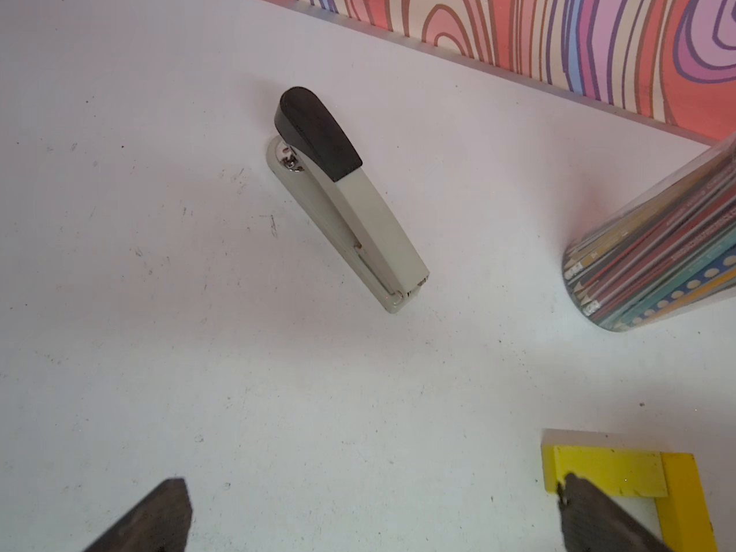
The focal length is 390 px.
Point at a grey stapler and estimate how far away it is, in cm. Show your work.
Location: (313, 159)
Edges: (277, 110), (417, 292)
Size in pixels = sqrt((417 - 277)**2 + (292 - 110)**2) = 230 px
Real size ~ 13.9 cm
Depth = focal length * real size / size in pixels = 390 * 13.9 / 230 = 23.6 cm
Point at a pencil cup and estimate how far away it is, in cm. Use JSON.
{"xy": [713, 236], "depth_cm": 22.1}
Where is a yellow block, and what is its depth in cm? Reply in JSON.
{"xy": [625, 472], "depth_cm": 26.2}
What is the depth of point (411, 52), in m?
0.369
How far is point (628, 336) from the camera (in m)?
0.320
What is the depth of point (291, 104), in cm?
23.8
